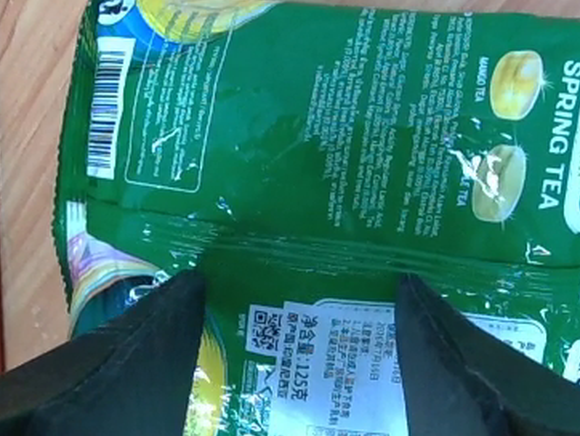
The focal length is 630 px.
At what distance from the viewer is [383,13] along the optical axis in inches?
5.73

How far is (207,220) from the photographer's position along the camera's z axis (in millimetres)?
152

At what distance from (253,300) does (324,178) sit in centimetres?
3.4

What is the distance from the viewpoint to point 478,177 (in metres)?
0.139

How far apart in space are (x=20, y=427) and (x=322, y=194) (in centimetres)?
9.3

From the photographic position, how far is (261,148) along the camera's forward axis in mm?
149

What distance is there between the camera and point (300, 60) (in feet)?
0.487

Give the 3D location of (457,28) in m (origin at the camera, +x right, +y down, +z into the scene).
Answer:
(0.038, -0.043, 0.140)

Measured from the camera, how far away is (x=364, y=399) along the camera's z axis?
154mm

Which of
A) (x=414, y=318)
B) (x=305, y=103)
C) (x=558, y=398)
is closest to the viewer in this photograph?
(x=558, y=398)

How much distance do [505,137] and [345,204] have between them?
39 mm

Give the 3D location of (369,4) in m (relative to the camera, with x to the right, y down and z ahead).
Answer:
(0.022, -0.058, 0.167)

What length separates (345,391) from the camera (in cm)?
15.3

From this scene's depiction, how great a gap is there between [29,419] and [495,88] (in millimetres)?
112

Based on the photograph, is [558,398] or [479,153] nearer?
[558,398]

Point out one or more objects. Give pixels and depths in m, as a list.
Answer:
- bag (281, 132): 0.148 m

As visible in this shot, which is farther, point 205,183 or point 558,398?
point 205,183

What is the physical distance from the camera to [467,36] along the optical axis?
0.139m
